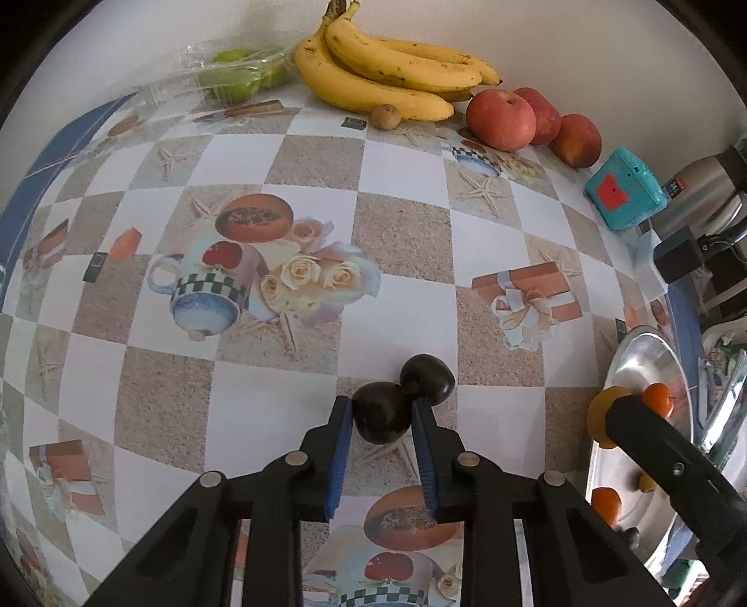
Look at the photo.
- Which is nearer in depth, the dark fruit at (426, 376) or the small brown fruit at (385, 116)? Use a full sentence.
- Between the dark fruit at (426, 376) and the small brown fruit at (385, 116), the one more in the foreground is the dark fruit.
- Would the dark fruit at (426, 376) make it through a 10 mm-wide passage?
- No.
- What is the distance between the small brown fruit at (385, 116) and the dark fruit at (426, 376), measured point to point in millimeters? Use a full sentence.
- The small brown fruit at (385, 116) and the dark fruit at (426, 376) sit about 210 mm from each other.
